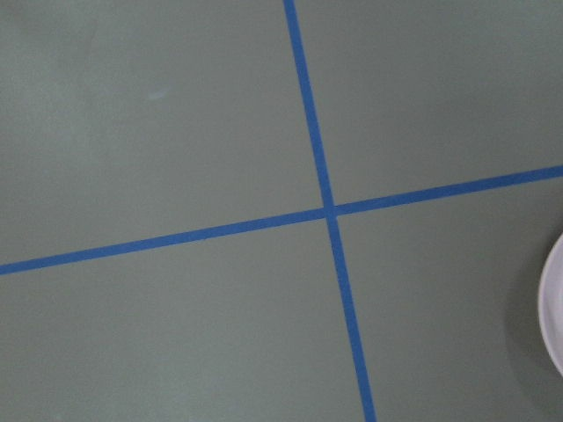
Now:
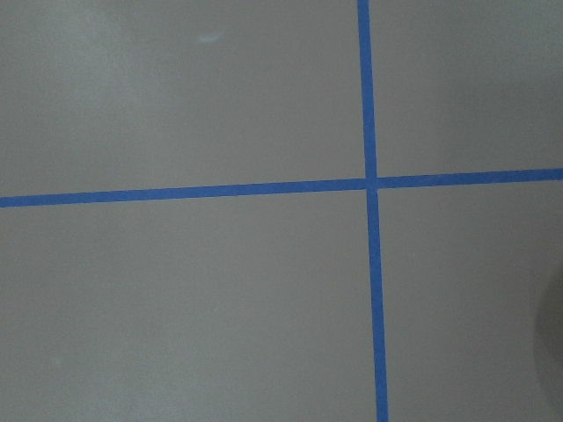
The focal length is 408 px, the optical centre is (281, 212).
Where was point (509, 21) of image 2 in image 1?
[438, 42]
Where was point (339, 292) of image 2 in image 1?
[313, 318]
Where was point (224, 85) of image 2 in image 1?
[179, 137]
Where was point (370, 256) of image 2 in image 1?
[338, 280]
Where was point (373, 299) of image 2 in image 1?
[346, 320]
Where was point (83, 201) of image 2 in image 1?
[61, 264]
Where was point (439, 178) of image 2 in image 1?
[392, 198]
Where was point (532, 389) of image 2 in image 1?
[506, 385]
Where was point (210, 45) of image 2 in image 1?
[161, 100]
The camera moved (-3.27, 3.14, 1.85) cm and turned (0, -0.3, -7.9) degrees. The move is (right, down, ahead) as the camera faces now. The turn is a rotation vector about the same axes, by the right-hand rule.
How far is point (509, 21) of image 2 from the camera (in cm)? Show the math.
In image 1: (438, 42)
Lens distortion: small
Corrected for the turn = (438, 42) rotated by (0, 0.3, 7.9) degrees = (462, 65)
Parallax in x = 462 - 509 = -47 px
Pixels from centre = 462 - 281 = 181 px
Depth = (focal length × move right - pixels from centre × move ahead) / parallax = (408 × (-3.27) - 181 × 1.85) / (-47) = (-1334.16 - 334.85) / (-47) = -1669.01 / (-47) = 35.5 cm
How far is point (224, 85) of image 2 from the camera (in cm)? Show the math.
In image 1: (179, 137)
Lens distortion: small
Corrected for the turn = (179, 137) rotated by (0, 0.3, 7.9) degrees = (193, 124)
Parallax in y = 124 - 85 = 39 px
Pixels from centre = 124 - 212 = -88 px
Depth = (focal length × move down - pixels from centre × move ahead) / parallax = (408 × 3.14 - (-88) × 1.85) / 39 = (1281.12 - (-162.8)) / 39 = 1443.92 / 39 = 37.0 cm
